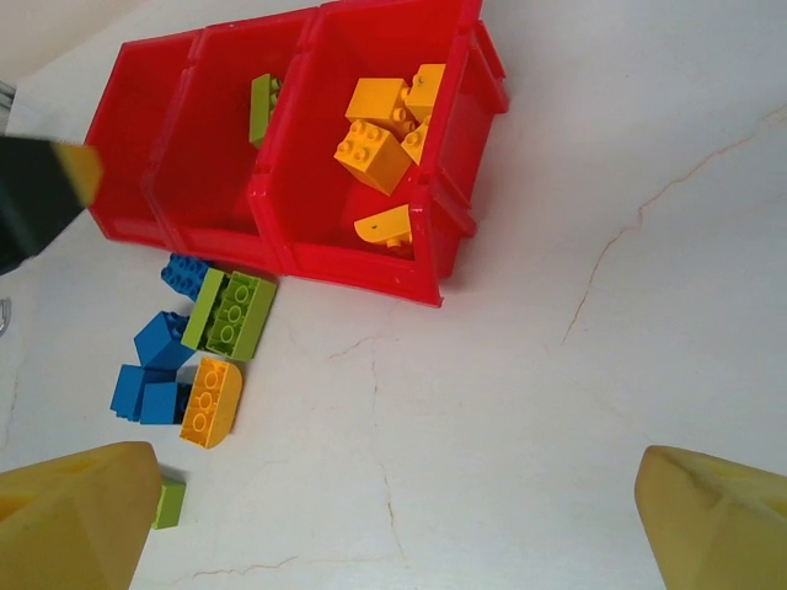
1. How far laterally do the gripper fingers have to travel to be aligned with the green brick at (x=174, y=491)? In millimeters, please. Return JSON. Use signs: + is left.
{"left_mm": 170}
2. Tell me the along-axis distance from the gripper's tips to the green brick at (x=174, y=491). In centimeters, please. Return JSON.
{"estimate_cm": 19.1}
